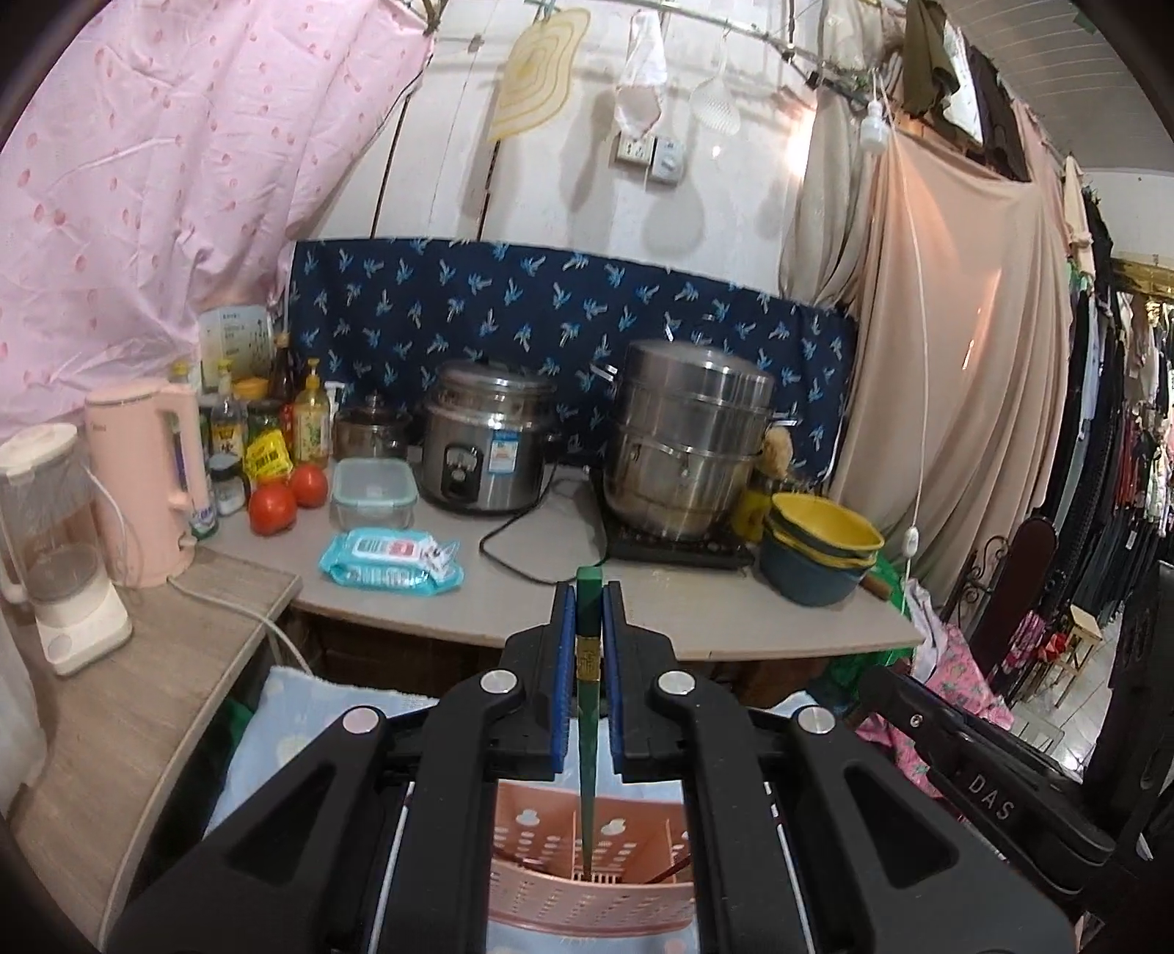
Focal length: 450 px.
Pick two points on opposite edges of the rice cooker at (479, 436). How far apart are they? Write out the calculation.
Actual size ≈ 23.4 cm
Edge pixels: (425, 431), (551, 444)
Size in the image = √((551 - 425)² + (444 - 431)²) = 127 px
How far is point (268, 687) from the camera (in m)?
0.365
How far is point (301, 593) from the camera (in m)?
0.497
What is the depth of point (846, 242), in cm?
92.1
